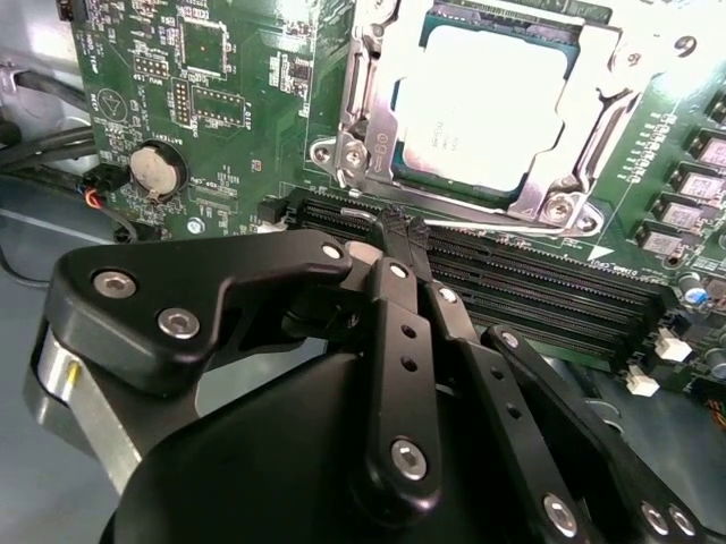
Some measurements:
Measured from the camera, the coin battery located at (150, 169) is 0.175 metres away.
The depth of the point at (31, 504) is 0.118 metres.
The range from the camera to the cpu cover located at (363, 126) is 0.146 metres.
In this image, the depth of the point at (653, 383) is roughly 0.161 metres.
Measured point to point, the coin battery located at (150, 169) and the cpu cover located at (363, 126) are 0.089 metres apart.
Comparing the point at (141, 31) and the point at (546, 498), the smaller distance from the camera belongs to the point at (546, 498).
